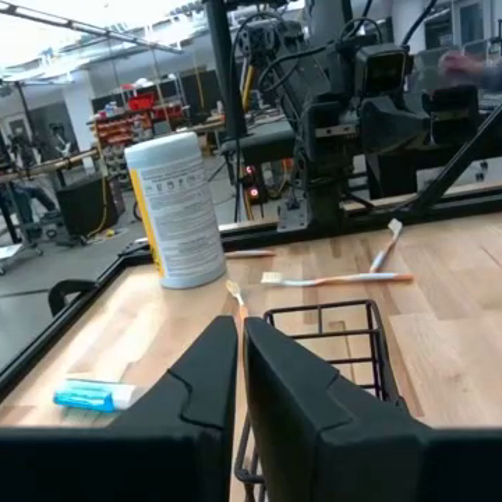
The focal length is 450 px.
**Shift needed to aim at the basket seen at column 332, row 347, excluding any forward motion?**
11.5 cm right / 16.8 cm down

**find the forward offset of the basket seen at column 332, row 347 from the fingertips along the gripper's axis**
Around 26.6 cm

